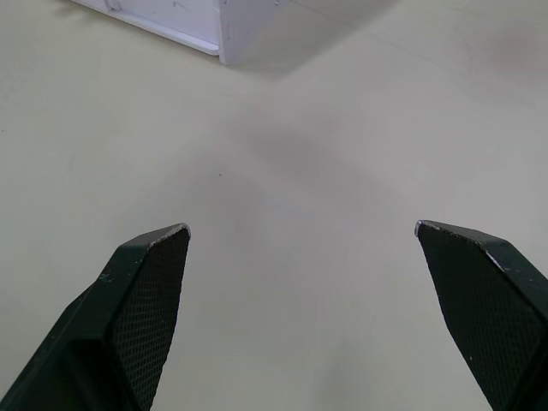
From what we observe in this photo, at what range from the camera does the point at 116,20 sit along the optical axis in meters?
0.292

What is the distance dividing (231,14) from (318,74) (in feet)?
0.259

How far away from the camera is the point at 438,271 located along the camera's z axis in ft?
0.297

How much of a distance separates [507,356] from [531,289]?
0.014 m

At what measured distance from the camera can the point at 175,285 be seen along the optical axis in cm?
8.7

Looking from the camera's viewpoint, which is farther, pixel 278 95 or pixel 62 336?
pixel 278 95

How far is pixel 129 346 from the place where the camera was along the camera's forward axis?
61 millimetres

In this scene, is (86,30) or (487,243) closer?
(487,243)

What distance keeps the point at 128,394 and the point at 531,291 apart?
76 mm

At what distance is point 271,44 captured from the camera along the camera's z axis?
11.18 inches

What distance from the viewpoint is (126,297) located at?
61 mm

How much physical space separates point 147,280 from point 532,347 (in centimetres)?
7.3

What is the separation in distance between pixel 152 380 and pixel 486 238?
79 millimetres

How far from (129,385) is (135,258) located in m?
0.024

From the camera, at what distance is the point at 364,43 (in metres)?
0.291

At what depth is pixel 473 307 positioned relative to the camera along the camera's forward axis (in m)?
0.074

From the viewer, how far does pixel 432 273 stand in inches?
3.71

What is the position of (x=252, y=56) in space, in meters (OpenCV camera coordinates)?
(-0.018, -0.122, 0.275)

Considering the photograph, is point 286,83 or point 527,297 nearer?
point 527,297

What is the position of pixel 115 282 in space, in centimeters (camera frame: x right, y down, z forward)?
(-3.0, 1.5, 6.3)

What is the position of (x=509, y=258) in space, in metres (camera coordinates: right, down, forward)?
(0.048, 0.011, 0.068)
